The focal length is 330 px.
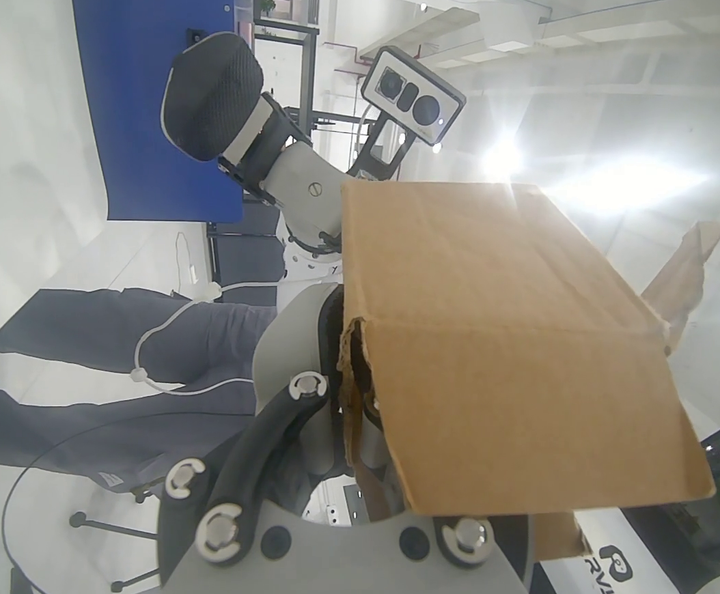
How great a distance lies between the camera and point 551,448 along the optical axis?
0.222 feet

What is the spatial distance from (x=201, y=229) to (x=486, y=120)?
5130 millimetres

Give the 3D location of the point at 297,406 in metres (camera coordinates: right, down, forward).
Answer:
(-0.016, 0.028, 0.081)

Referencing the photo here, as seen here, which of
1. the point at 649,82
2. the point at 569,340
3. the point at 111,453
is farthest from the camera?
the point at 649,82

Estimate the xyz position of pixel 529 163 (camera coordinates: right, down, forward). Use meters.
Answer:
(2.681, -2.108, 5.270)

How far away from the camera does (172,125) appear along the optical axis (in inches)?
6.00

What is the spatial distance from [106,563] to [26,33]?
2062mm

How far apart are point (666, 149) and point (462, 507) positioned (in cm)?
541.0

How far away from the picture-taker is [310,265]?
1.104 feet

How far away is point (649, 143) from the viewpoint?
3.867m

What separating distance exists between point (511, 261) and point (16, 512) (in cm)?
162.7

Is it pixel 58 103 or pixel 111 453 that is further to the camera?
pixel 111 453

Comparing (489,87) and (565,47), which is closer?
(565,47)

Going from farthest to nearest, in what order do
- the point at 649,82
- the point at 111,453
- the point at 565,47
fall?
1. the point at 565,47
2. the point at 649,82
3. the point at 111,453

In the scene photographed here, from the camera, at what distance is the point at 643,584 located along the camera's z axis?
0.266 metres

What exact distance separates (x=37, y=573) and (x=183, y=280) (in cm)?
268.9

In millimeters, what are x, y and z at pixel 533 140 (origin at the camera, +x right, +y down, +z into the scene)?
(2690, -2435, 5179)

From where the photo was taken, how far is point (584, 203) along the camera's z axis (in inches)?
182.25

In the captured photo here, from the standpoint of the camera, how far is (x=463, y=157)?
640.5 centimetres

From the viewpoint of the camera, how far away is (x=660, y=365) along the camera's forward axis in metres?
0.078

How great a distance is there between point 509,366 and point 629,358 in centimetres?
3.2

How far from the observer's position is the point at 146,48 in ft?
1.369

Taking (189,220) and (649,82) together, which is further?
(649,82)
